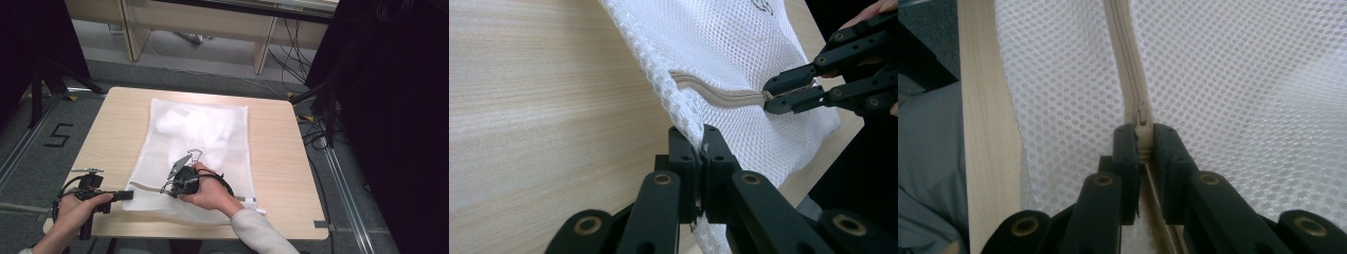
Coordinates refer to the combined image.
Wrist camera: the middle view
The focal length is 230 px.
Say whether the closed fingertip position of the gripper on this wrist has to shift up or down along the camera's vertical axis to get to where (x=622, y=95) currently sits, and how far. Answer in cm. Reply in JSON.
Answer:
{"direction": "up", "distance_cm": 3.0}

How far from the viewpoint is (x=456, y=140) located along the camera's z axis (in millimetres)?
104

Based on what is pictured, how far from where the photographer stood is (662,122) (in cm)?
17.5

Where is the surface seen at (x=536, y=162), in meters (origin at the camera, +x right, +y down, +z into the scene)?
(-0.072, 0.019, 0.120)

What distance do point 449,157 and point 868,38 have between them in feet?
0.909

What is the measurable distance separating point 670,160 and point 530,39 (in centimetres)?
12.0

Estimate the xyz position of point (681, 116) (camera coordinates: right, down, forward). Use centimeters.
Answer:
(0.3, -0.5, 9.7)

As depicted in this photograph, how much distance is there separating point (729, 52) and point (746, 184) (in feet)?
0.603

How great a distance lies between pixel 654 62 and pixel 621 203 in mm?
86

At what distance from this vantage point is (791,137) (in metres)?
0.224

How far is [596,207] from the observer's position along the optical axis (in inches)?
5.14

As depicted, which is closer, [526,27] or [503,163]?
[503,163]

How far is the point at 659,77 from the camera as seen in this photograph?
0.342 feet

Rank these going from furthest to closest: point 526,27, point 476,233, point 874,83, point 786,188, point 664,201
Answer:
1. point 786,188
2. point 874,83
3. point 526,27
4. point 476,233
5. point 664,201

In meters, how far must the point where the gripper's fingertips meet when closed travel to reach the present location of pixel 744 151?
0.082

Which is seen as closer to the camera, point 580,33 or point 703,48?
point 580,33

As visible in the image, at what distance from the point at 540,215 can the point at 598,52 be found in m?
0.108

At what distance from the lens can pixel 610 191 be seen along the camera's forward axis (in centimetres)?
13.8

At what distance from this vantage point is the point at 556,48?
0.472 feet

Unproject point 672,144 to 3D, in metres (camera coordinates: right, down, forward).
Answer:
(0.000, 0.007, 0.092)

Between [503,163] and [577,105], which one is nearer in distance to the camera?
[503,163]

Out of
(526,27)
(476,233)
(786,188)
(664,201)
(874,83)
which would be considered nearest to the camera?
(664,201)

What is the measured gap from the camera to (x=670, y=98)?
9.9 centimetres

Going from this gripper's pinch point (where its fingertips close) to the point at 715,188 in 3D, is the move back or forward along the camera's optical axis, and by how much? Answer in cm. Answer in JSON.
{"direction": "back", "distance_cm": 3.4}

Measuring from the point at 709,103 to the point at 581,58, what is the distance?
0.314 ft

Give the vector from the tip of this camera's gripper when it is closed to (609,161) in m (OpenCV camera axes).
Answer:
(-0.050, 0.014, 0.030)

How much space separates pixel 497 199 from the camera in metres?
0.106
